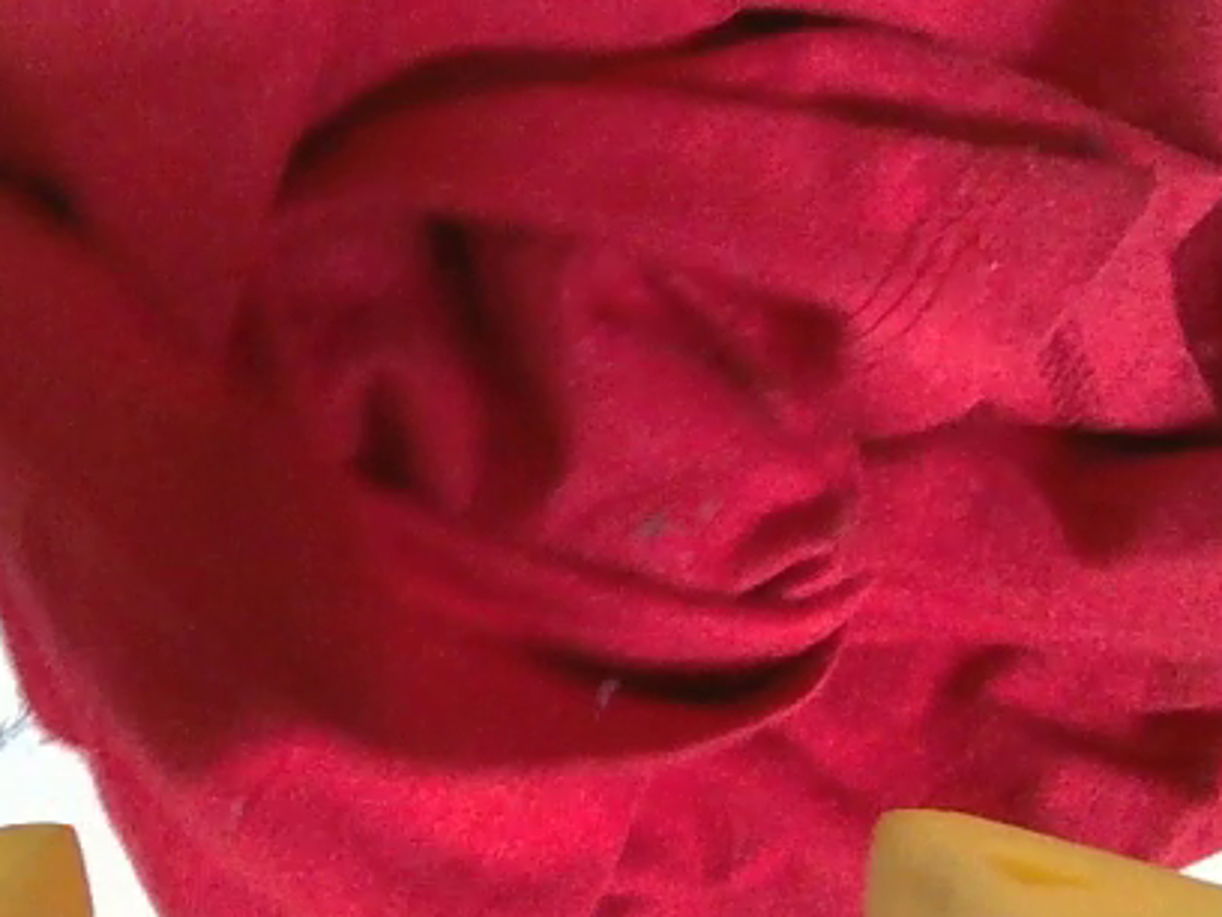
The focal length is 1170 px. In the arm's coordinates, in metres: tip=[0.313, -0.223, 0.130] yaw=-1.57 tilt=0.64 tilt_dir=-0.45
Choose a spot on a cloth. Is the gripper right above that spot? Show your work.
Cloth: pixel (663, 343)
Where the gripper would land: (359, 782)
Gap right in the image: about 0.045 m
Gap up in the image: about 0.055 m
Image right, in the arm's axes = (cos(yaw), sin(yaw)) = (cos(-1.57), sin(-1.57)) = (0.001, -1.000)
Image up, in the arm's axes = (-sin(yaw), cos(yaw)) = (1.000, 0.001)
Move = gap right * image right + gap up * image up = 0.045 * (0.001, -1.000) + 0.055 * (1.000, 0.001) = (0.055, -0.045) m
Goal = tip + move = (0.313, -0.223) + (0.055, -0.045) = (0.368, -0.268) m
Distance to move = sqrt(0.055^2 + (-0.045)^2) = 0.071 m
Lined up (within 0.02 m)? 0.071 >= 0.02, so no
